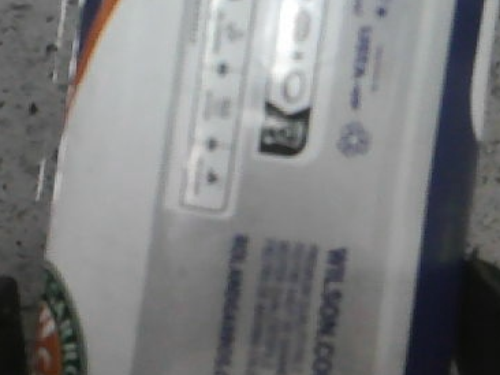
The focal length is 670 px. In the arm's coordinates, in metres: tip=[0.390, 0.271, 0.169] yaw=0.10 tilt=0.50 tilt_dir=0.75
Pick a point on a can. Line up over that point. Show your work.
Can: at (276, 122)
Spot straight below the gripper: (245, 319)
Gap right in the image ≈ -0.009 m, after correcting for the viewing angle (in raw pixels, the point is right of the landing spot)
Gap up in the image ≈ 0.035 m
Image right, in the arm's axes = (cos(yaw), sin(yaw)) = (cos(0.10), sin(0.10)) = (0.995, 0.100)
Image up, in the arm's axes = (-sin(yaw), cos(yaw)) = (-0.100, 0.995)
Move = gap right × image right + gap up × image up = -0.009 × (0.995, 0.100) + 0.035 × (-0.100, 0.995) = (-0.012, 0.034) m
Target = tip + move = (0.390, 0.271) + (-0.012, 0.034) = (0.378, 0.305) m
Distance to move = √((-0.012)² + 0.034²) = 0.036 m
Already lined up (within 0.02 m)? 0.036 ≥ 0.02, so no
